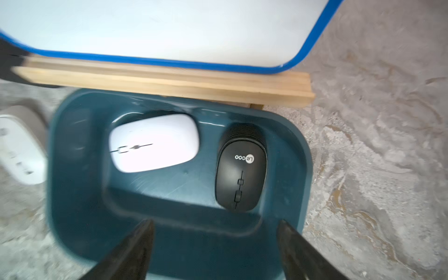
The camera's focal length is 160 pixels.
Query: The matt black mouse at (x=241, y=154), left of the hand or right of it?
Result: Right.
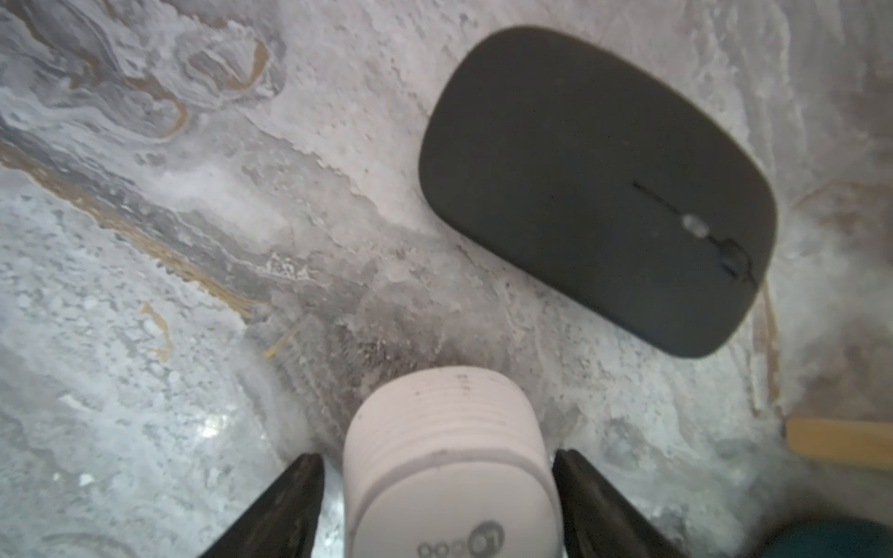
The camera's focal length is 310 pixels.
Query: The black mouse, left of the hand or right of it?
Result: Right.
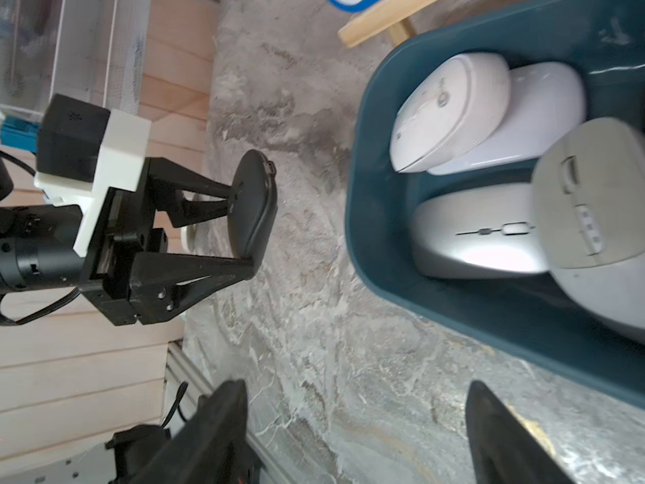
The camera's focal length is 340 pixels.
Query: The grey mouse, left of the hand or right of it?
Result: Right.
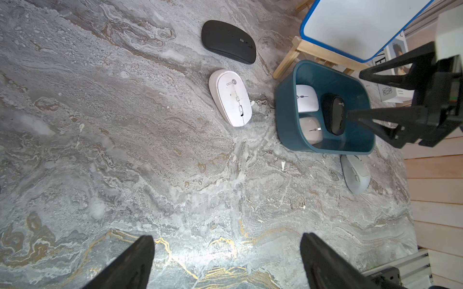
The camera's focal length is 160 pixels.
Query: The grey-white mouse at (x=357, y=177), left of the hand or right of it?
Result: Right.
